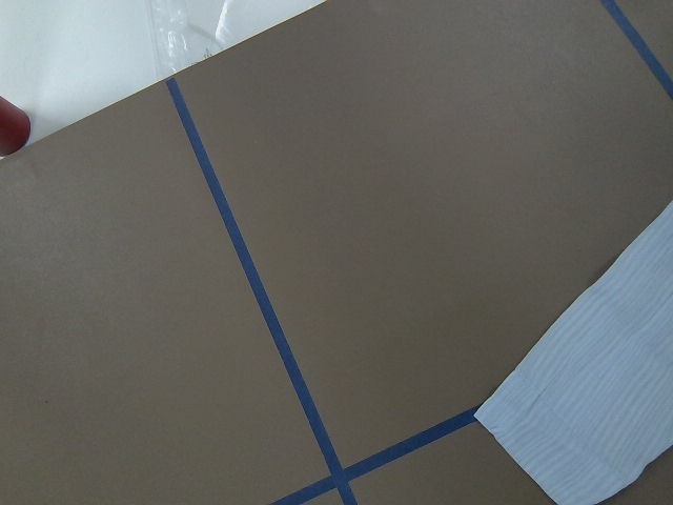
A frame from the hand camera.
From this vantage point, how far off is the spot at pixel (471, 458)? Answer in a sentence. The spot at pixel (471, 458) lies at roughly 381 mm from the camera.
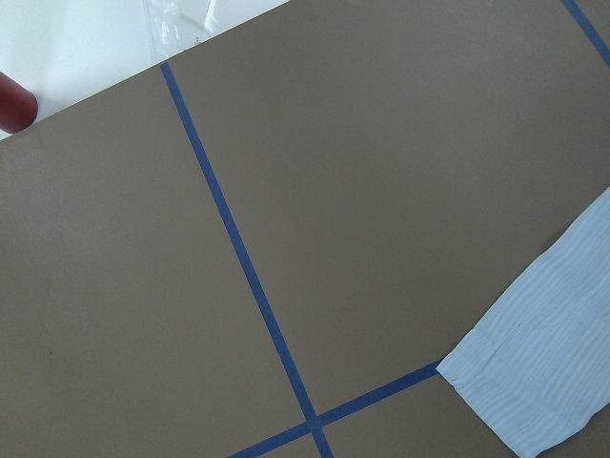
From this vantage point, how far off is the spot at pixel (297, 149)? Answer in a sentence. The spot at pixel (297, 149) lies at roughly 442 mm from the camera.
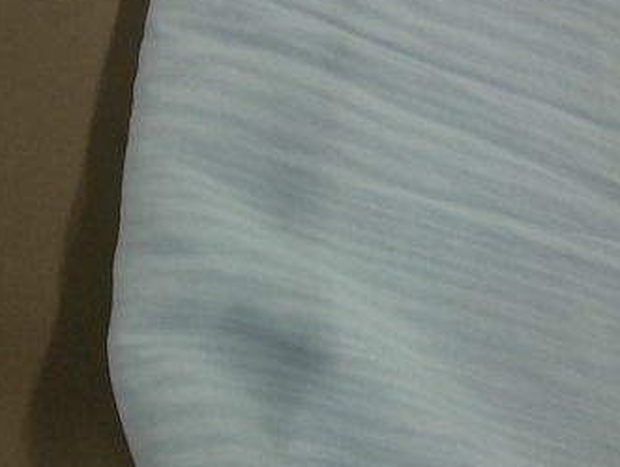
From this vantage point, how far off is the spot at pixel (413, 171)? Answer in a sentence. The spot at pixel (413, 171) lies at roughly 195 mm from the camera.
